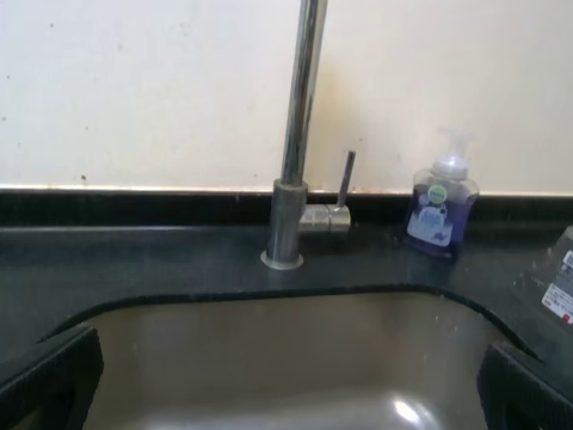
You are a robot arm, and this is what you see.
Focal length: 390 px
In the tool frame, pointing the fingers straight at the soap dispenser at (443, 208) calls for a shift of 183 mm to the right and 142 mm down.
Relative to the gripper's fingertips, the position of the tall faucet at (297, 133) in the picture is higher.
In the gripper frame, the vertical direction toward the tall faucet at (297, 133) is down.
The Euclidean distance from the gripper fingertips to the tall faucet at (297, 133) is 317 mm.
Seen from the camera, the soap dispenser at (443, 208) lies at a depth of 483 mm.
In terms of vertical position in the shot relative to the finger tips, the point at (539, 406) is further down.
